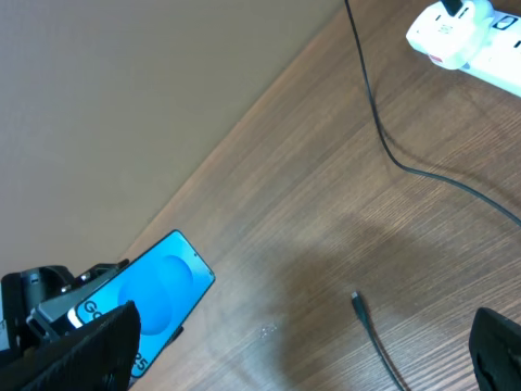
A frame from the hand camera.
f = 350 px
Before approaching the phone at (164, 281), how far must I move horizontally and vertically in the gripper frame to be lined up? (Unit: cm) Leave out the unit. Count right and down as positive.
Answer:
(-12.7, 13.1)
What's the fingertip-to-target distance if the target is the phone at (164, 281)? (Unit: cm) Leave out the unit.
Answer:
25.8
